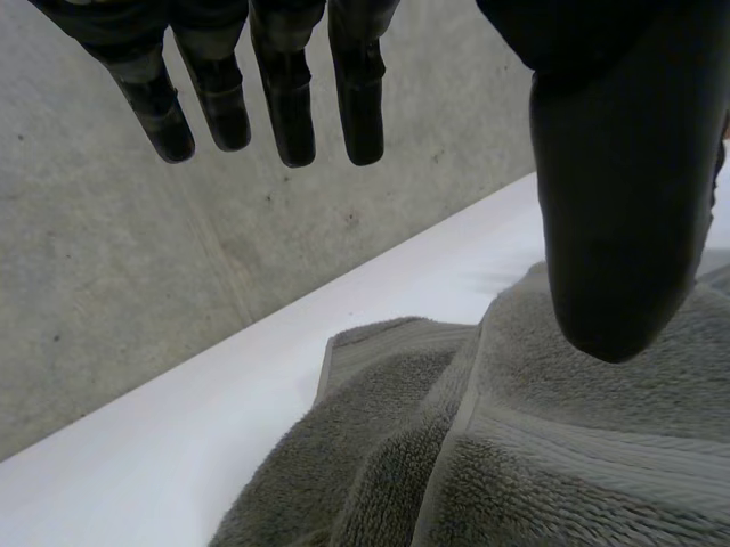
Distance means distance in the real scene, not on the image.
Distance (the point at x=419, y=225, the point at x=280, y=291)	0.273 m
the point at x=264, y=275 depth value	0.643 m
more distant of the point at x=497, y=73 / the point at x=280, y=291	the point at x=497, y=73
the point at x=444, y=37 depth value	0.777 m
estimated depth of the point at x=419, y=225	0.778 m
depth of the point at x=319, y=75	0.664 m
